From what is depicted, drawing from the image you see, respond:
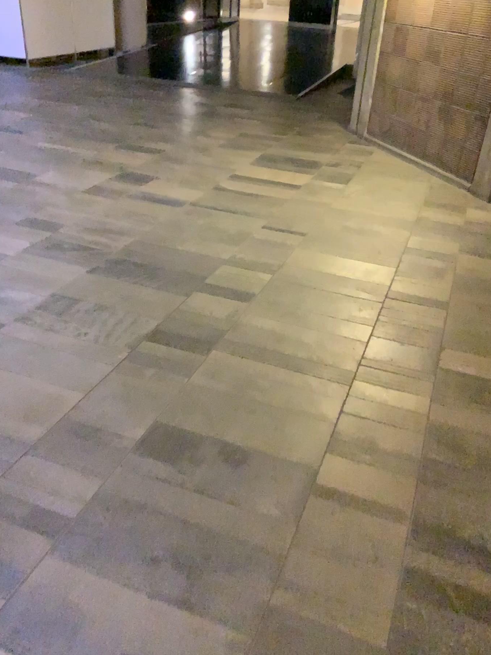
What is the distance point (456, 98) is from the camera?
4.61 metres

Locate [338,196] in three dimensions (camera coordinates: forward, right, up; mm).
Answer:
(4360, 702, 984)

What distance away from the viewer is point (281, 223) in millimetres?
3797

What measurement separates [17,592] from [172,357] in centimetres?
113

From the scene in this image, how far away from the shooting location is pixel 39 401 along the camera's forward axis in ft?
6.96

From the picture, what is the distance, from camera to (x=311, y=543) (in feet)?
5.40

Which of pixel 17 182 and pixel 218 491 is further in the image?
pixel 17 182

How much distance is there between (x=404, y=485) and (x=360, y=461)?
161mm

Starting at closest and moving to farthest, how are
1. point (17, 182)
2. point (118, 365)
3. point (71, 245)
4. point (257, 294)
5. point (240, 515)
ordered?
point (240, 515), point (118, 365), point (257, 294), point (71, 245), point (17, 182)

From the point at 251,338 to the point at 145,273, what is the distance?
84 cm

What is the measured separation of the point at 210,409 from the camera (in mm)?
2140

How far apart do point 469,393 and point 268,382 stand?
80 centimetres

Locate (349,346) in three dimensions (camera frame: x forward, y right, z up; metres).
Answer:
(2.56, 0.46, -0.08)

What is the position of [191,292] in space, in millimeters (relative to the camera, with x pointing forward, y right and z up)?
(2923, -272, 179)

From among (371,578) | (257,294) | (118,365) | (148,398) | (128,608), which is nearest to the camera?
(128,608)

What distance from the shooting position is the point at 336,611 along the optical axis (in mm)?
1470

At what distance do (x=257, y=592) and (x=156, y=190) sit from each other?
3262mm

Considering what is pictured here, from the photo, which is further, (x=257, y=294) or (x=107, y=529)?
(x=257, y=294)

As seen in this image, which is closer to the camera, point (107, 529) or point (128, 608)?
point (128, 608)

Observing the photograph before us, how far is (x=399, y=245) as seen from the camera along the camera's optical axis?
11.8 feet

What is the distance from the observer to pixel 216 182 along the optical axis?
4.47 metres

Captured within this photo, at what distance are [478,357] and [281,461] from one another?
1113 mm

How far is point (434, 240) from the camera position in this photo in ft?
12.2
